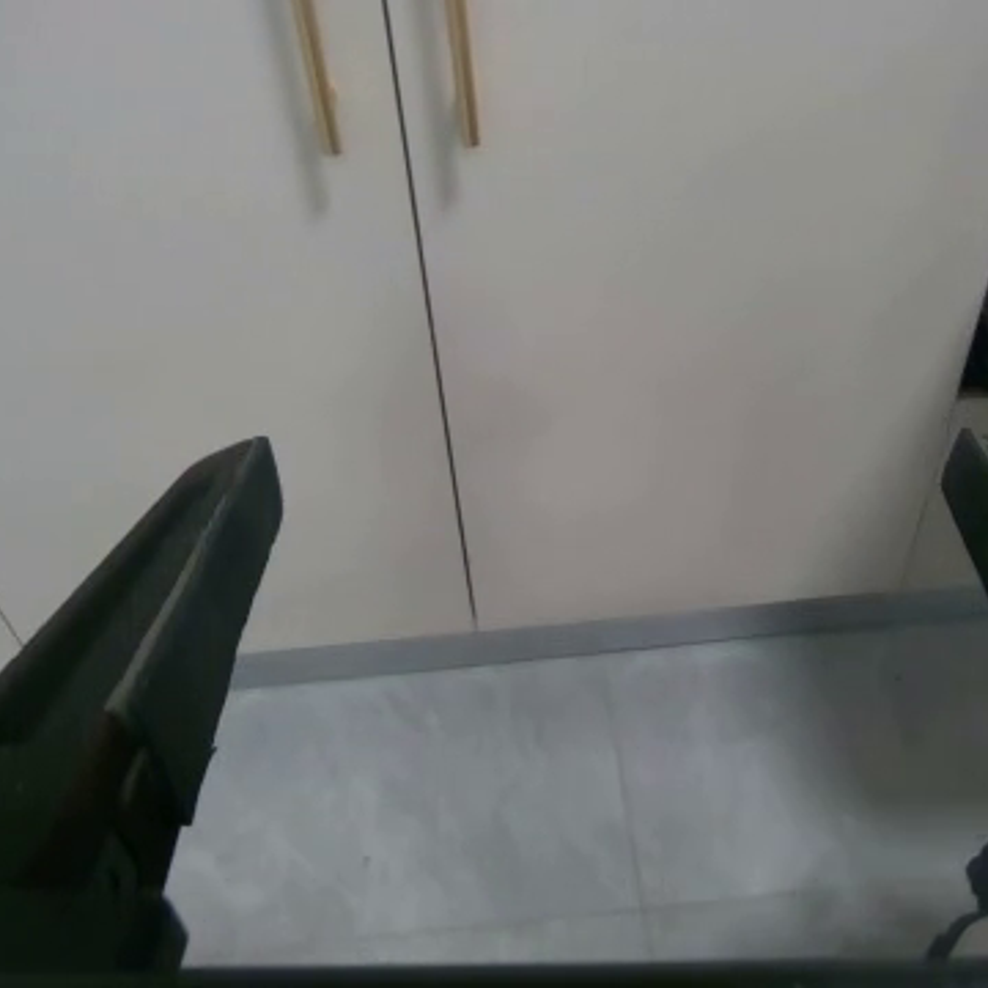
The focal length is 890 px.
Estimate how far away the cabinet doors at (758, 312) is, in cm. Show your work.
Real span ≈ 40.7 cm
Edges: (443, 312), (975, 312)
Span in pixels = 975 - 443 = 532 px
Distance = focal length · real span / span in pixels = 890 · 40.7 / 532 = 68.1 cm
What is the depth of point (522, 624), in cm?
86.4
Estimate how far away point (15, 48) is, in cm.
49.1
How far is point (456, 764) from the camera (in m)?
0.874
